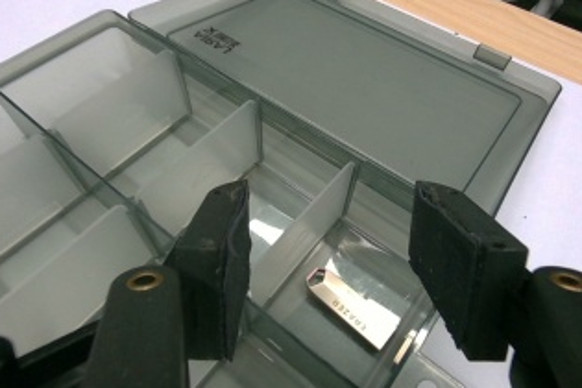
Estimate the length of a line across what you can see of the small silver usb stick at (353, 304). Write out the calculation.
Real span ≈ 3.7 cm
Opposite edges: (314, 271), (390, 335)
Span in pixels = √((390 - 314)² + (335 - 271)²) = 99 px
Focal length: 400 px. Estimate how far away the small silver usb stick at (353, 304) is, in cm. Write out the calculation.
Distance = focal length · real span / span in pixels = 400 · 3.7 / 99 = 14.9 cm
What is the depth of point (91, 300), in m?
0.142
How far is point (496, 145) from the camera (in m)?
0.201
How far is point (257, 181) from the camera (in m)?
0.188
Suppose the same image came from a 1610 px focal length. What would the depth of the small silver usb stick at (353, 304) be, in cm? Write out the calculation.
Distance = focal length · real span / span in pixels = 1610 · 3.7 / 99 = 60.2 cm
